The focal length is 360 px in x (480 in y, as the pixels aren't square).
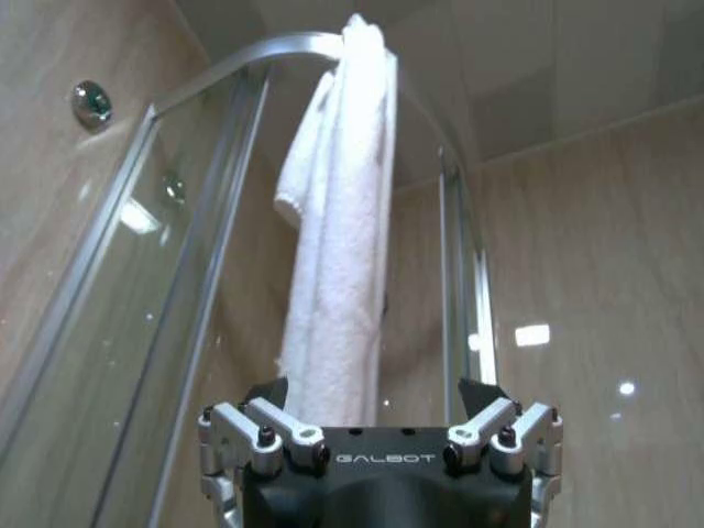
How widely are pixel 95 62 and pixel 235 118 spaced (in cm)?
45.0

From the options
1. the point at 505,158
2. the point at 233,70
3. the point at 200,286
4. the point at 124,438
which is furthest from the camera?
the point at 505,158

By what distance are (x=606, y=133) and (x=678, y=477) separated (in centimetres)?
93.9

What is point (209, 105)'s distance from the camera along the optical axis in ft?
3.326

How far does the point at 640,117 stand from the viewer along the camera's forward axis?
54.06 inches

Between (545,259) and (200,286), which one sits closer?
(200,286)

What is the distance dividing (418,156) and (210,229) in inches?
40.97

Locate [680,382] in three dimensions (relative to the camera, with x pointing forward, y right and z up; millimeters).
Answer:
(1030, 915, -250)

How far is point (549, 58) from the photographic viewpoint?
4.111ft

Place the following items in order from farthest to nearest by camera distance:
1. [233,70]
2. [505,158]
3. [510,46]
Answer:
1. [505,158]
2. [510,46]
3. [233,70]

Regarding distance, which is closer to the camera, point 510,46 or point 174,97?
point 174,97

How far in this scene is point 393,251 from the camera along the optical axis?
5.153 feet

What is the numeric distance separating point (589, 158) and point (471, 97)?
0.497m

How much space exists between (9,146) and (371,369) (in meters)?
0.877

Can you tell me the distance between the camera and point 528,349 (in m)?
1.222

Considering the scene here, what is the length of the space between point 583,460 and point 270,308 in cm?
115.5

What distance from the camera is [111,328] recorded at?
84.5cm

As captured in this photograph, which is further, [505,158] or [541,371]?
[505,158]

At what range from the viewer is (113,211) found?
927mm

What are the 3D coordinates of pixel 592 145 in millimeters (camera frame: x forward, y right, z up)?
(1416, 915, 355)

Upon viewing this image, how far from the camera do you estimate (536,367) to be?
119.0cm

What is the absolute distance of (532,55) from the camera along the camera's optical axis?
1.249 meters

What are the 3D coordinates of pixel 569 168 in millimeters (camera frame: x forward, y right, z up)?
(1421, 827, 288)
